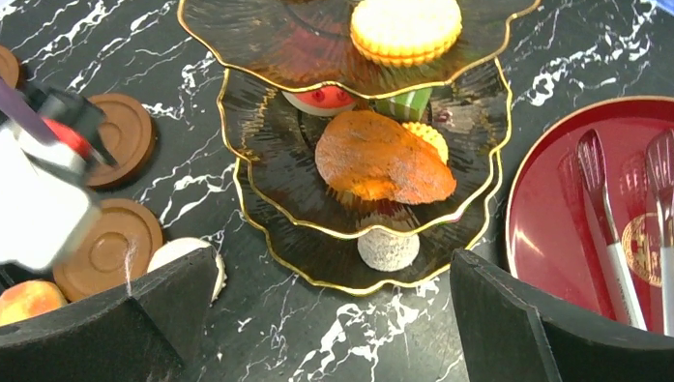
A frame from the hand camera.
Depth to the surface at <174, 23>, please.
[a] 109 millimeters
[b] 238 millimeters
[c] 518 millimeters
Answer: [c]
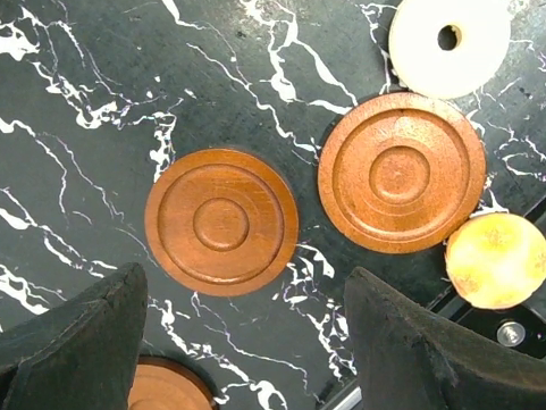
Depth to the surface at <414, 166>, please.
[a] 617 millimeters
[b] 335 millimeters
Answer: [b]
